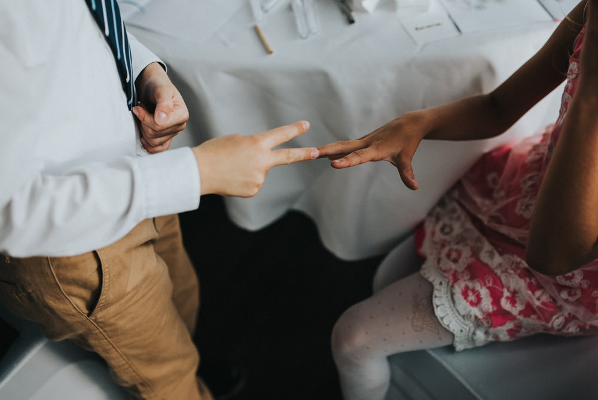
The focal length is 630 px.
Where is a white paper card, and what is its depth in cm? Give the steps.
Pixel: (429, 26)
Opposite edges: (400, 23), (456, 28)
Apparent size = sqrt((456 - 400)**2 + (28 - 23)**2) = 56 px
True size ~ 8.5 cm
Depth = focal length * true size / apparent size = 630 * 8.5 / 56 = 95.6 cm
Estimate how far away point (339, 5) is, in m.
1.000
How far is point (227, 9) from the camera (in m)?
1.004
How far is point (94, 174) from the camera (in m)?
0.693
